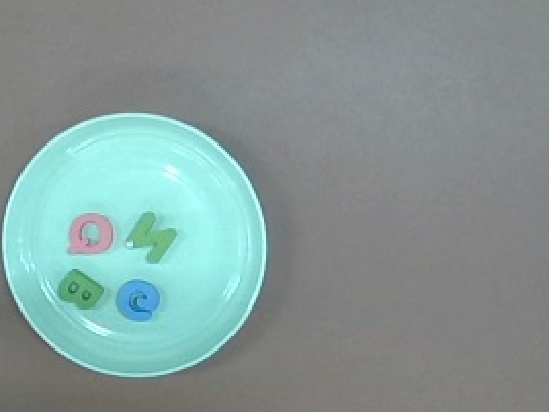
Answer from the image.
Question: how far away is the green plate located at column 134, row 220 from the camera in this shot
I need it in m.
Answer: Looks like 0.610 m.

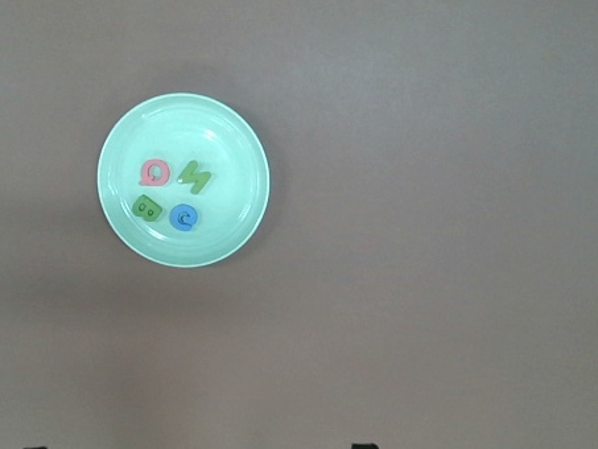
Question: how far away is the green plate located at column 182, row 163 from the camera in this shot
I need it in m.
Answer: Looks like 0.600 m.

